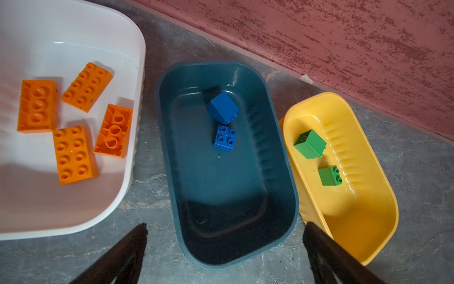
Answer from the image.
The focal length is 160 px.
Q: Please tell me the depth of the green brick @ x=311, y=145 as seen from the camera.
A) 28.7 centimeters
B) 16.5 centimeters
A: A
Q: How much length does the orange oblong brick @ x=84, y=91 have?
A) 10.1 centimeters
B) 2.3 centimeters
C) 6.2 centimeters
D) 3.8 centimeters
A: C
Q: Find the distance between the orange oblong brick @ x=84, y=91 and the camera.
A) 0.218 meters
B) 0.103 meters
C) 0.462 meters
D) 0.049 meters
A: A
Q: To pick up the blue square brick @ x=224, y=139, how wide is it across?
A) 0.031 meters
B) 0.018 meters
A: A
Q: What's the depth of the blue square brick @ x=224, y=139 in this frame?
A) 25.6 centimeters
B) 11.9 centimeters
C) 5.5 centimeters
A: A
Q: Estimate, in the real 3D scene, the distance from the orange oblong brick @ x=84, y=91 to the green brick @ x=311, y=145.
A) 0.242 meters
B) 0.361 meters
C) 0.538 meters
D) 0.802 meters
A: B
